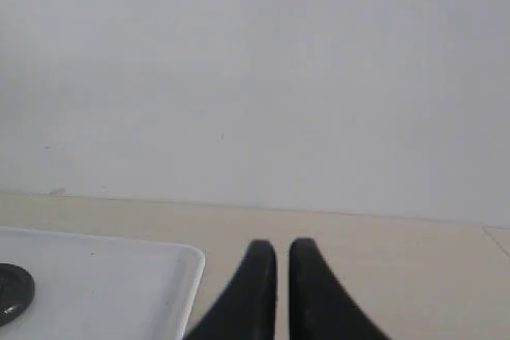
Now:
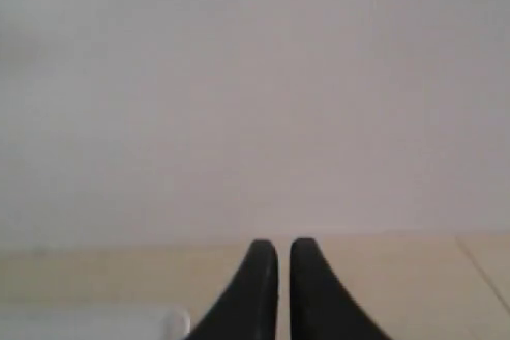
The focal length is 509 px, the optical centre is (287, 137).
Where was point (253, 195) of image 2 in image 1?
[276, 151]
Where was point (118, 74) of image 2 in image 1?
[160, 3]
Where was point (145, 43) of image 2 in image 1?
out of view
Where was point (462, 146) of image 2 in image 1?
[491, 117]
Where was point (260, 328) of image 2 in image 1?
on the gripper
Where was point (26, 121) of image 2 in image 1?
[65, 45]
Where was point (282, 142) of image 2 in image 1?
[311, 94]
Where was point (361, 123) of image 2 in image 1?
[390, 81]
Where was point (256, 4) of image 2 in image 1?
out of view
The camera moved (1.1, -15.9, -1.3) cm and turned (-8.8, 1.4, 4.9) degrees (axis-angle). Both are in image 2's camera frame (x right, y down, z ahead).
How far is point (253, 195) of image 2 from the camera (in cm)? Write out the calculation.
Same point in image 1: (276, 151)
Lens distortion: small
Without the rotation = (276, 151) rotated by (8.8, -1.4, -4.9) degrees = (261, 74)
Parallax in y = 74 − 195 = -121 px
Pixels from centre = 74 − 137 = -63 px
Depth = (focal length × move down − pixels from centre × move ahead) ÷ parallax = (509 × (-15.9) − (-63) × (-1.3)) ÷ (-121) = (-8093.1 − 81.9) ÷ (-121) = -8175 ÷ (-121) = 67.6 cm
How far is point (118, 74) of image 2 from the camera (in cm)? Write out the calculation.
Same point in image 1: (160, 3)
Lens distortion: small
Without the rotation = (160, 3) rotated by (8.8, -1.4, -4.9) degrees = (124, -73)
Parallax in y = -73 − 74 = -147 px
Pixels from centre = -73 − 137 = -210 px
Depth = (focal length × move down − pixels from centre × move ahead) ÷ parallax = (509 × (-15.9) − (-210) × (-1.3)) ÷ (-147) = (-8093.1 − 273) ÷ (-147) = -8366.1 ÷ (-147) = 56.9 cm
